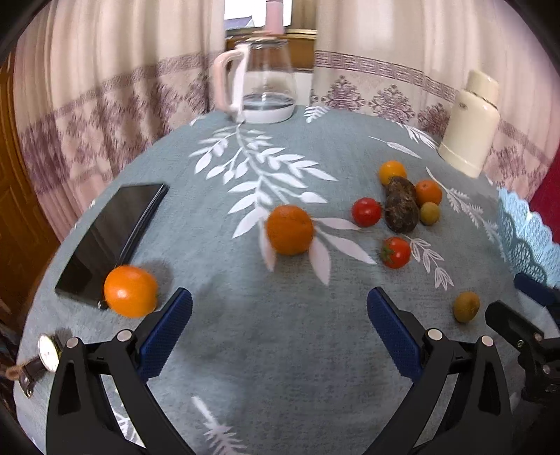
[request] Need the farther of the brown rough-skinned fruit at 401,209 and the small orange at 288,223 from the camera.
[reply] the brown rough-skinned fruit
[request] is the small orange at 288,223 thinner than 90mm across
True or false?
[reply] true
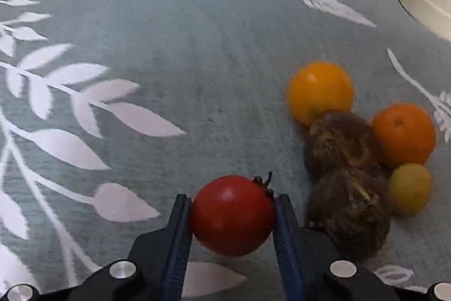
[request] is the red tomato thinner than 43mm across
True or false?
[reply] true
